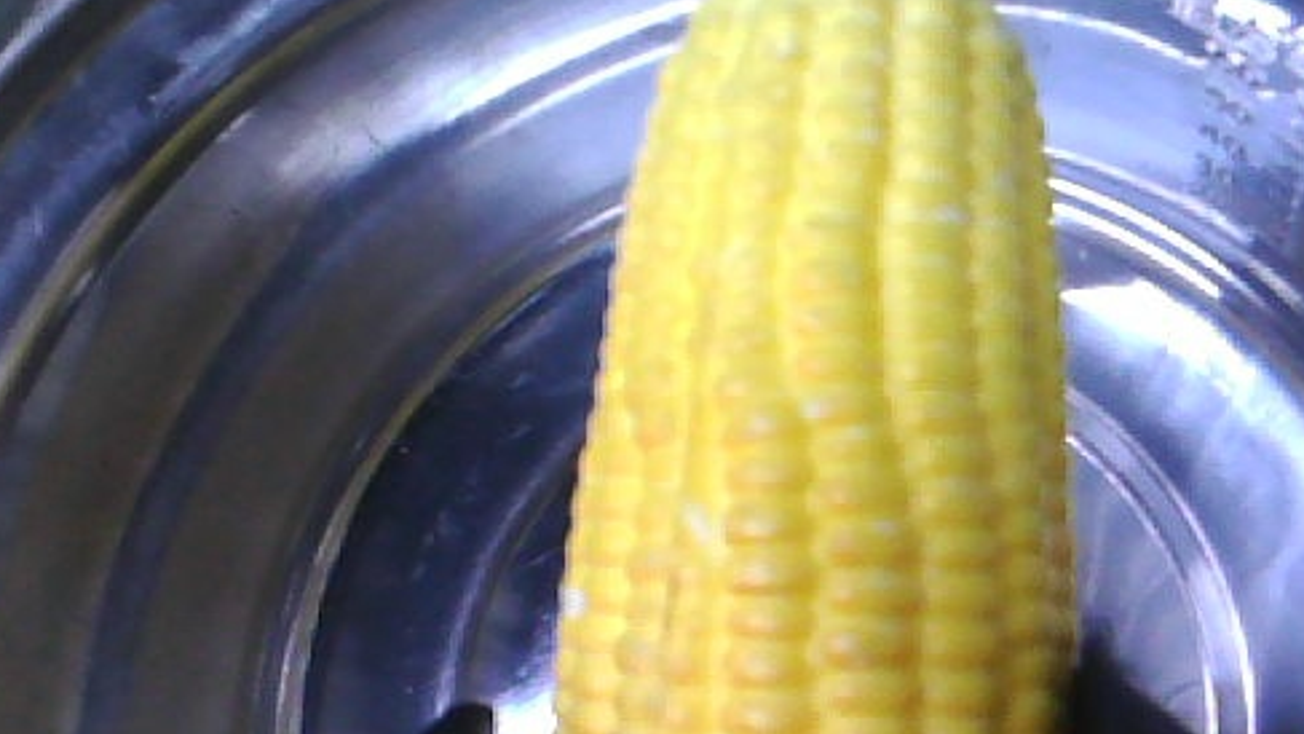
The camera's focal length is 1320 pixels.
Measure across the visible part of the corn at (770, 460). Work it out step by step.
True size ≈ 4.0 cm
Endpoints: (582, 460), (1064, 460)
Size in pixels = 1064 − 582 = 482 px
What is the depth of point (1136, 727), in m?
0.10
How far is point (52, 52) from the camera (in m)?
0.17
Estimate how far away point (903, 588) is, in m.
0.10
